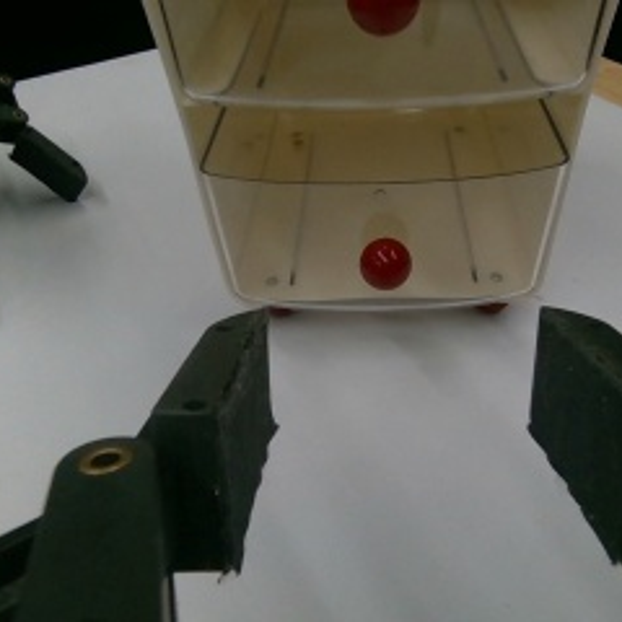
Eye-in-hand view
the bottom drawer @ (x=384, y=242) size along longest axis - 12.1 centimetres
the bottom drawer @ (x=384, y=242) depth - 20.0 centimetres
